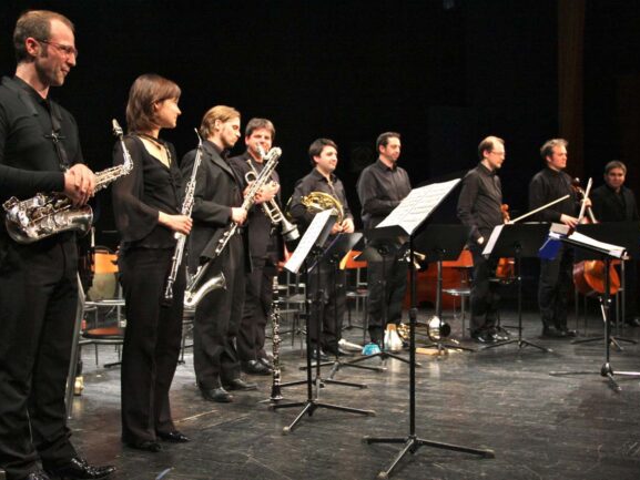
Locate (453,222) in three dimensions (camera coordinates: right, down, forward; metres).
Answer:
(1.90, -0.25, 10.80)

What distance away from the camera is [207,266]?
14.5 feet

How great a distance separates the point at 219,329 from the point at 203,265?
1.39ft

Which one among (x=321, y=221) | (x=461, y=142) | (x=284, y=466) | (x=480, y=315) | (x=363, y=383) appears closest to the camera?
(x=284, y=466)

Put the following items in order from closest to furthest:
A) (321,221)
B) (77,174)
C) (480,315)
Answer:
(77,174) < (321,221) < (480,315)

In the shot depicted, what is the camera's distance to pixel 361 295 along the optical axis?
7.53 metres

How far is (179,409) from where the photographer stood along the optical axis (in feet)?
14.7

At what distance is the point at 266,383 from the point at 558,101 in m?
6.94

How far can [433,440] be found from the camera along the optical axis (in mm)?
3743

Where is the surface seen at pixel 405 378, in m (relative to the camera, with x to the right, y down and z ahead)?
(0.61, 0.98, 5.36)

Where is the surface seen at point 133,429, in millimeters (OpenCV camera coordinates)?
(-868, 884, 3530)

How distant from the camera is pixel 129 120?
11.8 ft

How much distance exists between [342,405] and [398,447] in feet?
3.07

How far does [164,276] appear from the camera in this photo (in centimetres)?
352

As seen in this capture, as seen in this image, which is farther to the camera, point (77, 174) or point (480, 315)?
point (480, 315)

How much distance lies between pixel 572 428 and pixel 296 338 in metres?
3.97

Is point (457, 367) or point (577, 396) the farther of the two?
point (457, 367)

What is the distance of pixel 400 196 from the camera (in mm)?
6610

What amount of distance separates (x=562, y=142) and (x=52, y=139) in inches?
222

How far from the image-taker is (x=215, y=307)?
14.9 feet

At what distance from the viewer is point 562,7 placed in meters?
9.97

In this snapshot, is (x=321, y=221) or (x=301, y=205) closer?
(x=321, y=221)

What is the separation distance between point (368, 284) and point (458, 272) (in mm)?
3176
